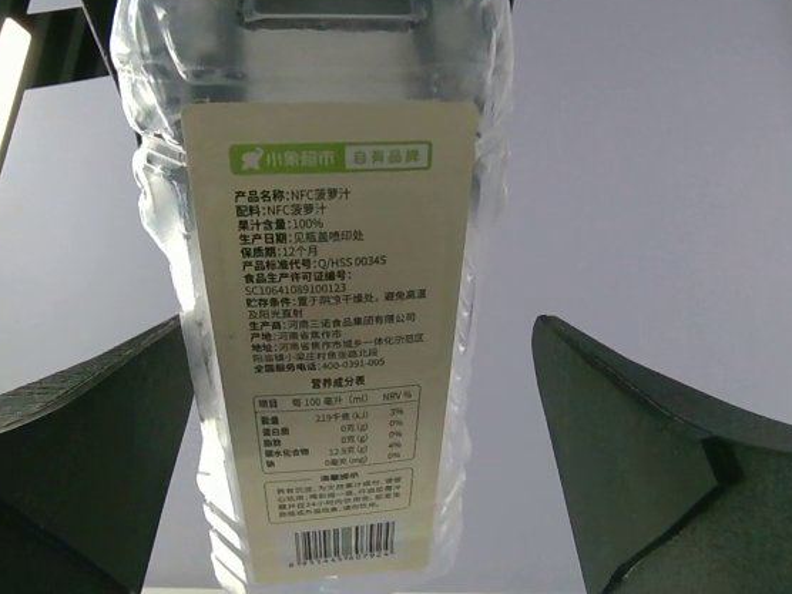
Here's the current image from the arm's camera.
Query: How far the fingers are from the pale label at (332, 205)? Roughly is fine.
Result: 2 in in a straight line.
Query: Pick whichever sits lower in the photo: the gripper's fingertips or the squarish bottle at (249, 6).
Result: The gripper's fingertips are lower in the photo.
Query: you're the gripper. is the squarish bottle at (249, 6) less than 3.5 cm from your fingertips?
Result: no
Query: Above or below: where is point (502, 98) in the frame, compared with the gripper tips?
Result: Point (502, 98) appears above the gripper tips in the frame.
